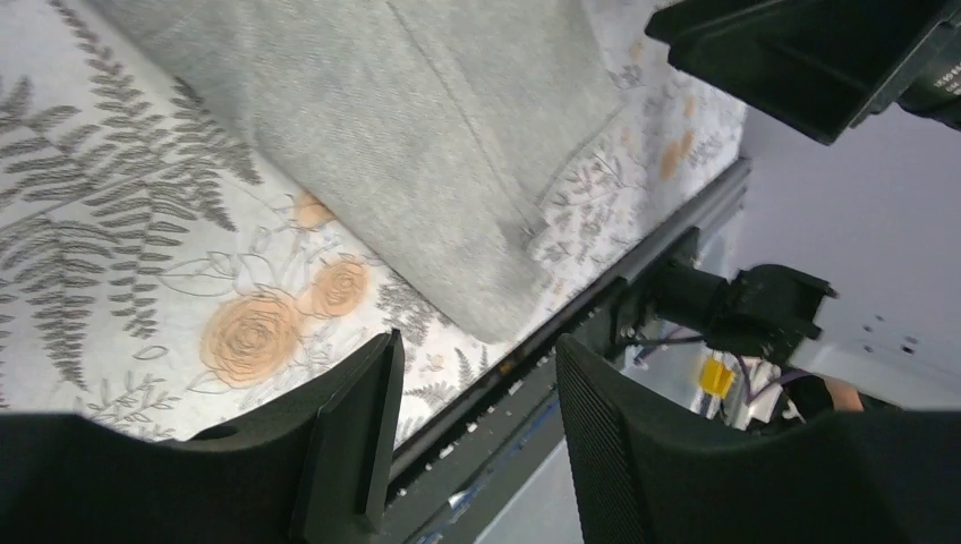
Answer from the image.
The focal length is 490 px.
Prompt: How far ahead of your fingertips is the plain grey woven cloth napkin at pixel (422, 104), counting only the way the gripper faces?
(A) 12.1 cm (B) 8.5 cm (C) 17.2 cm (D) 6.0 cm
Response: A

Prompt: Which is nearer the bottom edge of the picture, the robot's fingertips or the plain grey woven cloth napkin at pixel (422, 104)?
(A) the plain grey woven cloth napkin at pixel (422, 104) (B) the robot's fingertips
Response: B

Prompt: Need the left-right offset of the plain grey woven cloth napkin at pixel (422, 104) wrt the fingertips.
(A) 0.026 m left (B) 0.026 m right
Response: A

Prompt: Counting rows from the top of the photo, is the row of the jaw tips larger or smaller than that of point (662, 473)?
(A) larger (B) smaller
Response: B

